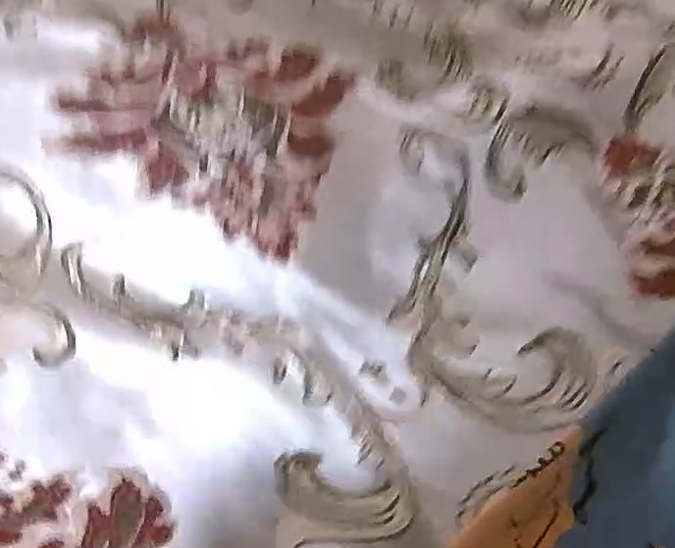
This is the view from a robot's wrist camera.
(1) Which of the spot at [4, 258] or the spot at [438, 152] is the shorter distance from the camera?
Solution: spot at [4, 258]
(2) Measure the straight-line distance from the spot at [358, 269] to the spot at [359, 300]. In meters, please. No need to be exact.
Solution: 0.02
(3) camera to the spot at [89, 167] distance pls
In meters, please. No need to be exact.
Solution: 0.33
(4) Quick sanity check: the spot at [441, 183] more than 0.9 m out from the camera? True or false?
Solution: False.
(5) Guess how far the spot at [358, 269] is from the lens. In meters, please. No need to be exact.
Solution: 0.35
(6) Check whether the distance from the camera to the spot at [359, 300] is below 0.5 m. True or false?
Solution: True.
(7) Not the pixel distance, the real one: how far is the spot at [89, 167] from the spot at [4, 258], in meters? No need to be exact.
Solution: 0.06
